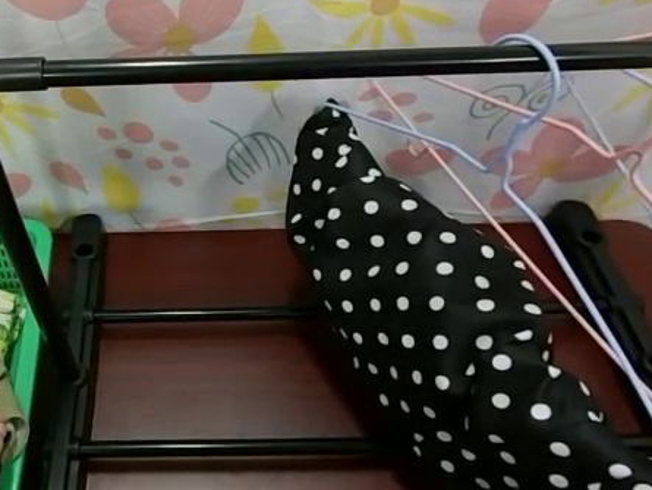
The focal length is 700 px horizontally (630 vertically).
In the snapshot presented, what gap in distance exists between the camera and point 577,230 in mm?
836

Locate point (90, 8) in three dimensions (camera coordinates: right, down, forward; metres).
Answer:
(-0.191, -0.217, 0.540)

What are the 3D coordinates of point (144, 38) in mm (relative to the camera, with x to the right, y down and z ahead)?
(-154, -198, 578)

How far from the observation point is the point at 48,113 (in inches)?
24.70

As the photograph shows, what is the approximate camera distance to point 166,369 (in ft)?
2.328

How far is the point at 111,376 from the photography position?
69.6 centimetres

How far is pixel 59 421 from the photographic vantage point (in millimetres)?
603

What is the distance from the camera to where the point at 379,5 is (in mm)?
598

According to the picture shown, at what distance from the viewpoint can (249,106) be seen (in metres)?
0.677

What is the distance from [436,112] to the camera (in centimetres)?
71.8

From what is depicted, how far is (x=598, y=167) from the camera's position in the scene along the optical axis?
0.854 metres

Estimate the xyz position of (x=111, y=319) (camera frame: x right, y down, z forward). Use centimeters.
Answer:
(-23.0, 9.1, 72.8)
